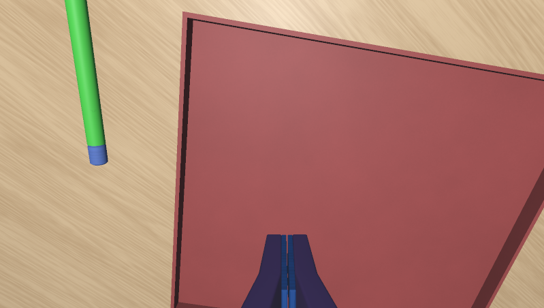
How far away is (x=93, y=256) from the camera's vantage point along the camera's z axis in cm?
19.7

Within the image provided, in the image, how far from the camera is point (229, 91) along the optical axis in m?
0.152

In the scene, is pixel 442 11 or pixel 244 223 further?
pixel 244 223

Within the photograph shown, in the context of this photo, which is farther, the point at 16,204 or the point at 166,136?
the point at 16,204

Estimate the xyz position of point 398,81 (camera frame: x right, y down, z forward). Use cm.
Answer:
(6.9, -4.0, 14.6)

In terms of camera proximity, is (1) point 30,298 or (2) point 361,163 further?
(1) point 30,298

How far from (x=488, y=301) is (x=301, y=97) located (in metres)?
0.188

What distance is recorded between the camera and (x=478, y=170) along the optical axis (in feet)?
0.527

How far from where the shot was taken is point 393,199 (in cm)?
16.9

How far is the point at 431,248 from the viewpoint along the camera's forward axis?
18.0 centimetres

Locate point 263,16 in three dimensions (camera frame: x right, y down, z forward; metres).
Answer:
(-0.005, -0.072, 0.141)

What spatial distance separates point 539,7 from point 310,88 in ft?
0.399

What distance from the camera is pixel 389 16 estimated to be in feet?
0.455

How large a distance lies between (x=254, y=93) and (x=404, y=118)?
0.086 meters

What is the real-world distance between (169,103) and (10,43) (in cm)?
8.9

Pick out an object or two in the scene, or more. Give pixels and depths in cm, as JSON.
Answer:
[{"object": "tray", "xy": [356, 169], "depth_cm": 16.4}, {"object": "pen", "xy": [86, 74], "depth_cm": 14.7}]

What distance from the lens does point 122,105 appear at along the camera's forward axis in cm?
16.0

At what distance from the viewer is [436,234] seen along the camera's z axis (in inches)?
6.94
